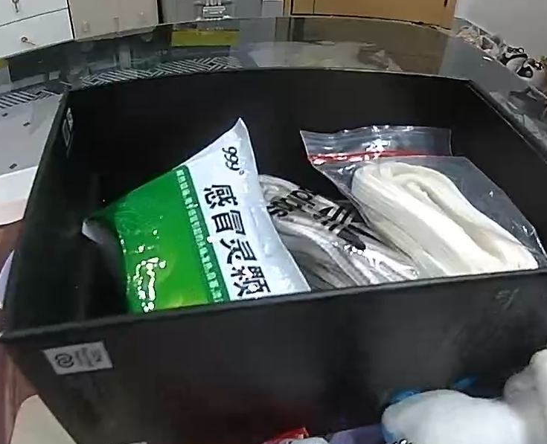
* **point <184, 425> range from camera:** 4.4in
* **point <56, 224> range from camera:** 4.7in
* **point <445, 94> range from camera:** 7.6in
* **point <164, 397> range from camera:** 3.9in
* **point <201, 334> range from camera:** 3.4in
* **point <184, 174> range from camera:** 5.8in
